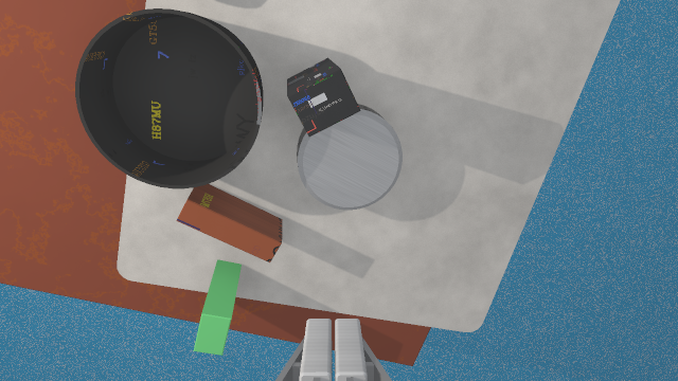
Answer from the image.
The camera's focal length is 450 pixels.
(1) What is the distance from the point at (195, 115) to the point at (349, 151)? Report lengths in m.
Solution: 0.13 m
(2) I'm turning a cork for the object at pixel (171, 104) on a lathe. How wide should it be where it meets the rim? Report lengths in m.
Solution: 0.11 m
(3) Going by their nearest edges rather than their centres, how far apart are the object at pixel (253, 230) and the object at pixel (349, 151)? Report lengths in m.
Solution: 0.04 m
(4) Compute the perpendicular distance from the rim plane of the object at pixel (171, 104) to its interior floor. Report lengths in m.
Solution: 0.06 m
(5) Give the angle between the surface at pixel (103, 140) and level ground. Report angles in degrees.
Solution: 89°
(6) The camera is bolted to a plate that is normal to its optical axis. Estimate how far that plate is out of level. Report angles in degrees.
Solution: 21°
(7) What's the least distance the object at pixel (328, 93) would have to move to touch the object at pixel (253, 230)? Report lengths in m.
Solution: 0.09 m
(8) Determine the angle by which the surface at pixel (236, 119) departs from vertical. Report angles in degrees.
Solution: 90°
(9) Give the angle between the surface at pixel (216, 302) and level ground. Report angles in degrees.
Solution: 90°
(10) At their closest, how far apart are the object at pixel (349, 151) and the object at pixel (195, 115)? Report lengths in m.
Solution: 0.03 m
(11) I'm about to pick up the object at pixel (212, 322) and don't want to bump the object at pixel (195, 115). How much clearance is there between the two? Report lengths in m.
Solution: 0.09 m
